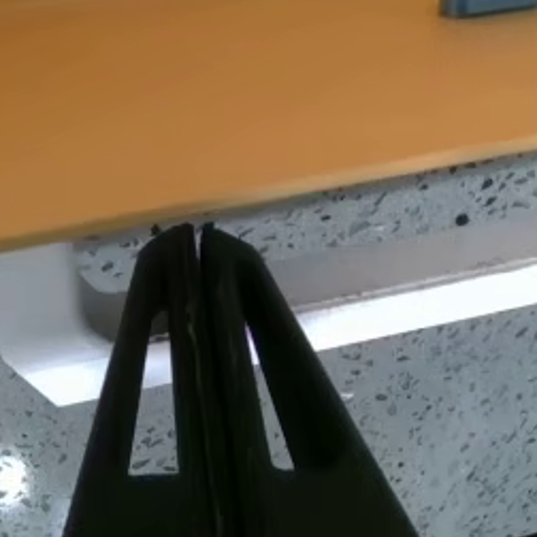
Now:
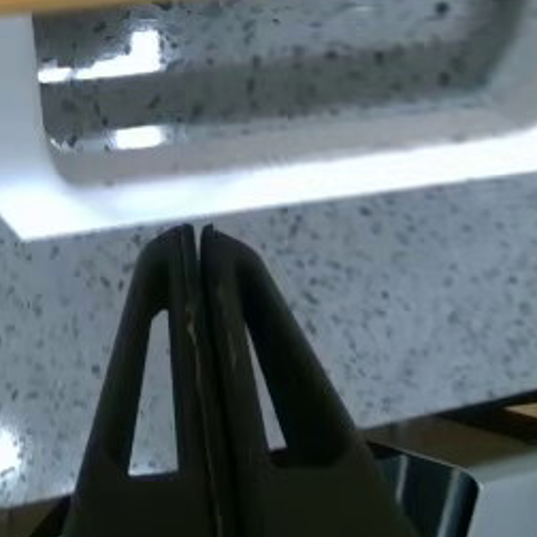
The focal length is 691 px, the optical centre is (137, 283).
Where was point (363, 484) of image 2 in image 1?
on the gripper
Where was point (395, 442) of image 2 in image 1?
out of view
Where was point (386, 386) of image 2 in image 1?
out of view
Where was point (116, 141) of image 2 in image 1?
hidden
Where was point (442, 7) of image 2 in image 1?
[461, 219]
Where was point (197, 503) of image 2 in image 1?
on the gripper
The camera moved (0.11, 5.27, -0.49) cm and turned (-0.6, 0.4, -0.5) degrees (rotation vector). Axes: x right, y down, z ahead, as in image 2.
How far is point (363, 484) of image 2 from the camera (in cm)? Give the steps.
Same point in image 1: it moves with the camera, so can't triangulate
Depth: about 7.3 cm
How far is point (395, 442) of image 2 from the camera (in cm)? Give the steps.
Same point in image 1: out of view, so can't triangulate
Depth: about 37.1 cm
